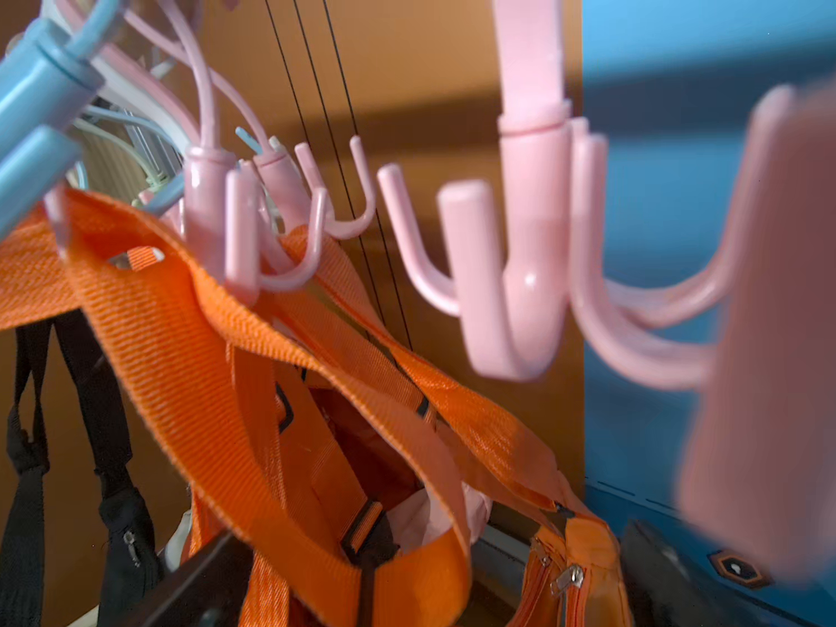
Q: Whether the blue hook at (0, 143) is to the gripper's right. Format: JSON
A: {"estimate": false}
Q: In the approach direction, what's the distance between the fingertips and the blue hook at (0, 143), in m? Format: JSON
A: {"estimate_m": 0.024}
